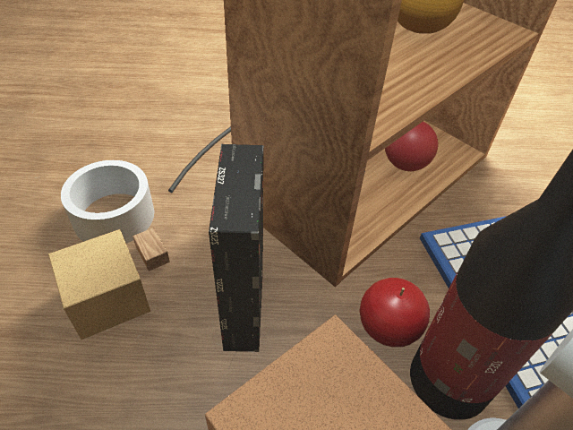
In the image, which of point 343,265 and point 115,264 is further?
point 343,265

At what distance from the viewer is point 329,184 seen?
1.465 ft

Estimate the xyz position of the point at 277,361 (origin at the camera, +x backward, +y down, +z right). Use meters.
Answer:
(-0.425, 0.127, -0.007)

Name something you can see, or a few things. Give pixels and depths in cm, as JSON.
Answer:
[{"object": "block", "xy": [151, 249], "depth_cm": 53.5}, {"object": "ball", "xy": [414, 149], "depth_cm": 60.2}]

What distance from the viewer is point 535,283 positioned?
300mm

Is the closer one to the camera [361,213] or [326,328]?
[326,328]

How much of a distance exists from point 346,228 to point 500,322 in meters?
0.172

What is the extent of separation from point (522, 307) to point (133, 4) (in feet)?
2.986

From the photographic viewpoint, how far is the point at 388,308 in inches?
17.86

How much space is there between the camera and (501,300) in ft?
1.032

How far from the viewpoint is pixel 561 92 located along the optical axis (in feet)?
2.648

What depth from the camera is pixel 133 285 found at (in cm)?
46.4

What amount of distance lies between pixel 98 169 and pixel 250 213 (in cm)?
30.2

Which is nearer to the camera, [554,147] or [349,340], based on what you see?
[349,340]

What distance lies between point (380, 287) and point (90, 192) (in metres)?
0.362

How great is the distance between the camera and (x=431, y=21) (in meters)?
0.502

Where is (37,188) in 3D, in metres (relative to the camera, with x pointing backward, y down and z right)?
(-0.617, -0.033, -0.313)

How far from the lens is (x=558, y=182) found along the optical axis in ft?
0.901
